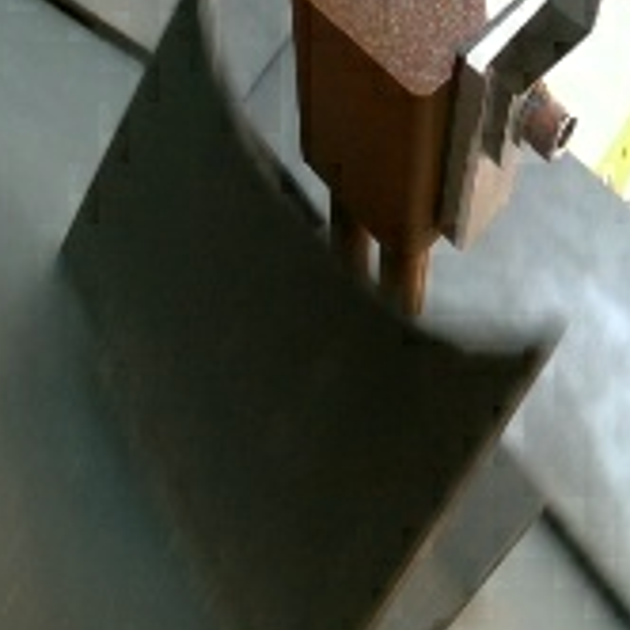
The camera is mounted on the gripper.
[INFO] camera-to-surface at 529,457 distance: 0.32 m
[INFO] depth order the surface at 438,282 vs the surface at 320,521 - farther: The surface at 438,282
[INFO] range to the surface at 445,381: 0.11 m
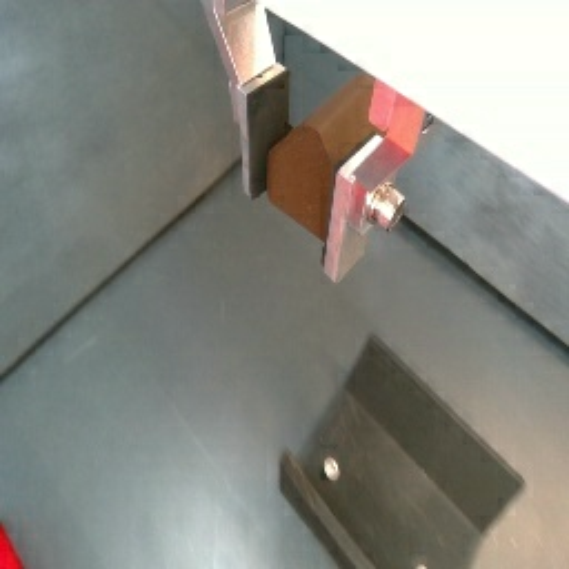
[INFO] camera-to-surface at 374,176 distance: 0.11 m
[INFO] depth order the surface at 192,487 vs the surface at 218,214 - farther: The surface at 218,214
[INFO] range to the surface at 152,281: 0.33 m
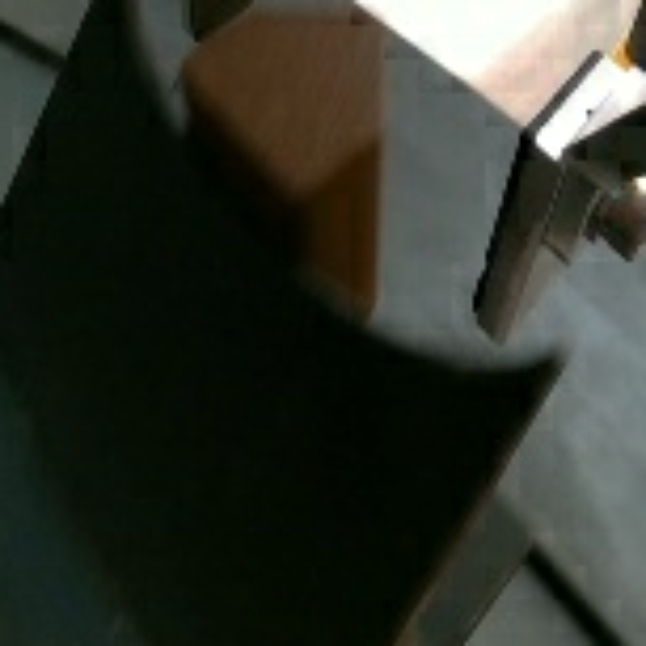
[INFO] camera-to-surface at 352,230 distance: 0.13 m
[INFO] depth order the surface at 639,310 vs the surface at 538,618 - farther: The surface at 639,310
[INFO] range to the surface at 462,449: 0.10 m
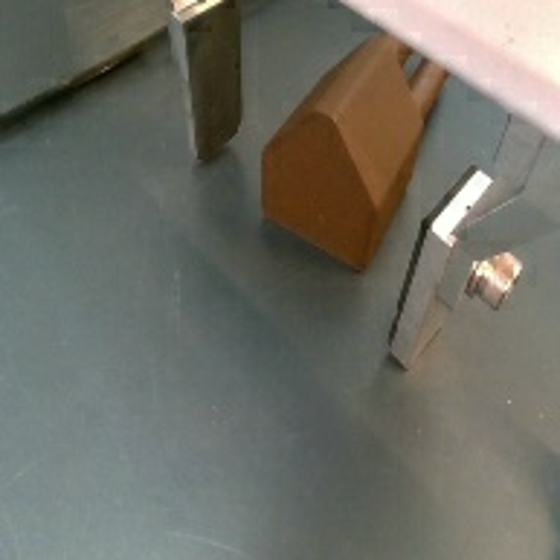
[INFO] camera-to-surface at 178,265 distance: 0.15 m
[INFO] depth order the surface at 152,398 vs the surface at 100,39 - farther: The surface at 100,39
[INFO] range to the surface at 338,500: 0.11 m
